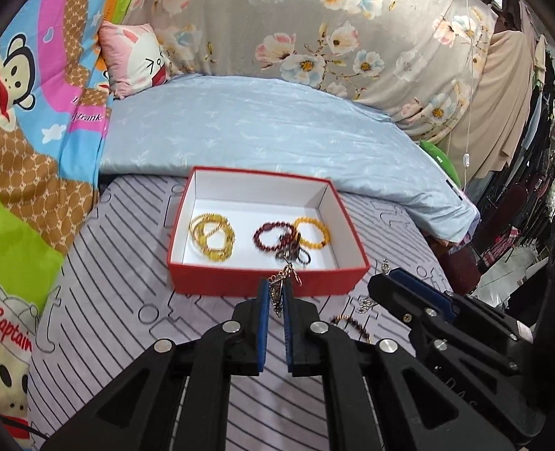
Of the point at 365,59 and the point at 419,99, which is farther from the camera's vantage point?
the point at 419,99

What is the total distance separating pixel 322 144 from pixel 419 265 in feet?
1.266

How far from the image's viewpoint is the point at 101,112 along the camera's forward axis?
37.8cm

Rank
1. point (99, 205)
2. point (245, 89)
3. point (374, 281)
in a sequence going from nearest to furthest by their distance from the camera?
point (374, 281) → point (99, 205) → point (245, 89)

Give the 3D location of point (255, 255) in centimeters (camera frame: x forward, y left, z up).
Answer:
(30.9, 3.1, -4.1)

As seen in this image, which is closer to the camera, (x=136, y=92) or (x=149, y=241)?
(x=149, y=241)

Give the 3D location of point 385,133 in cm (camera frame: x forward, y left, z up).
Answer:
(91.3, -51.7, 43.9)

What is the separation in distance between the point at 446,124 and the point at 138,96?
1519 millimetres

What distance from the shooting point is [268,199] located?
0.386m

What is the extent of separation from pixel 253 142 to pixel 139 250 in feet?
1.100

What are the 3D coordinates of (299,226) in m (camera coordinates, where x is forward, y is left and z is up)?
(0.369, -0.037, -0.002)

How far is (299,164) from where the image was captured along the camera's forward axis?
0.449 metres

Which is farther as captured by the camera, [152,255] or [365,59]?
[365,59]

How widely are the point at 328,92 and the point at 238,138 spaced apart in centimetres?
84.4

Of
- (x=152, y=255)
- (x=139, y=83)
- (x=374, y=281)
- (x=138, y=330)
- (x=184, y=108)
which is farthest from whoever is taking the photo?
(x=139, y=83)

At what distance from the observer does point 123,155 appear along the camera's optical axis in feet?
1.139

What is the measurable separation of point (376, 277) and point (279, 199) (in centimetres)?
27.6

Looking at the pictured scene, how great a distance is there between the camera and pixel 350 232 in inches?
11.86

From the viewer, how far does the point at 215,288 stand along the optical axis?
0.776 ft

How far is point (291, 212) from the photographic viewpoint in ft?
1.282

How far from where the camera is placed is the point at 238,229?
1.105ft

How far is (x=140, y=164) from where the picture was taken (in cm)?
34.8

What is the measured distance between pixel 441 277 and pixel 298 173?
36.1cm
